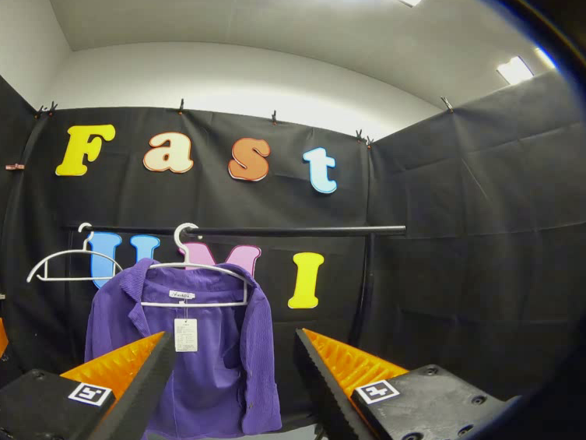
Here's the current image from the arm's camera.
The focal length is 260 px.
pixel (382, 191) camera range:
1.35 m
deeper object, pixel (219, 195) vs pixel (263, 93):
pixel (263, 93)
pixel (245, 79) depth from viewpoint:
1.56 m
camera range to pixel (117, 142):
0.88 m
